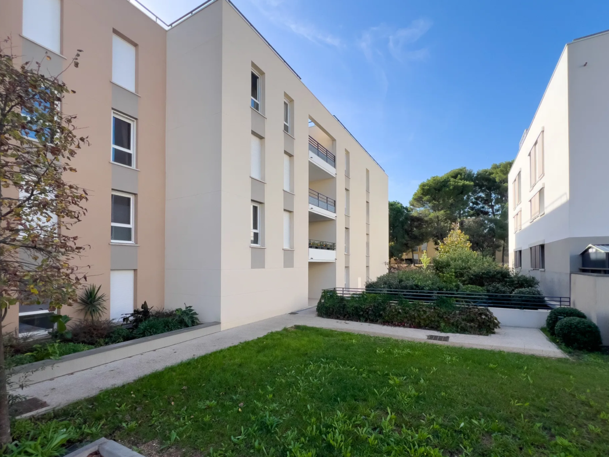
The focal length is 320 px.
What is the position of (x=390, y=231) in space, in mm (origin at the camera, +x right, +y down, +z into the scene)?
(9906, 319, 37242)

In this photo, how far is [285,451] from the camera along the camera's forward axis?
3.35 m

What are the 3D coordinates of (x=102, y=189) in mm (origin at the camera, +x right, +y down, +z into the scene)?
(-5429, -1052, 8554)

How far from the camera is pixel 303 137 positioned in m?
14.3

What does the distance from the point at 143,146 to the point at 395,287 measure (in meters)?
10.4

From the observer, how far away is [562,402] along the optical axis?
4.43 m

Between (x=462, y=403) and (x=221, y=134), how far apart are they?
867cm

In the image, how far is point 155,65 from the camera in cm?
1044

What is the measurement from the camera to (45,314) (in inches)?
292

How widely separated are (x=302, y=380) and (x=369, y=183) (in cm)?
1971

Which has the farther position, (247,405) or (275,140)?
(275,140)

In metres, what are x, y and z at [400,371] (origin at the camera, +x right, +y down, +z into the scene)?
(1.67, 2.48, 5.64)

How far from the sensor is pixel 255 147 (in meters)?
11.5

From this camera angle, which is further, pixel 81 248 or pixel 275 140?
pixel 275 140

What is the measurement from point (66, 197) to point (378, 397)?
15.0 feet

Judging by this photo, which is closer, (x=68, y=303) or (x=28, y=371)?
(x=68, y=303)

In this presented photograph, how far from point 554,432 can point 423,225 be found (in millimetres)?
34071

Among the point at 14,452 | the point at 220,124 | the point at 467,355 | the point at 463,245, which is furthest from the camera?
the point at 463,245

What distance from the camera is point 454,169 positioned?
1417 inches

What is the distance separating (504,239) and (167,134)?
115ft

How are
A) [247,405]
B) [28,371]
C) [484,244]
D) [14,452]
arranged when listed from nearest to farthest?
[14,452], [247,405], [28,371], [484,244]

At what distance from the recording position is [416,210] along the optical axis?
37.4 m

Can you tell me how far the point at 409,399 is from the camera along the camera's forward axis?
4413 millimetres
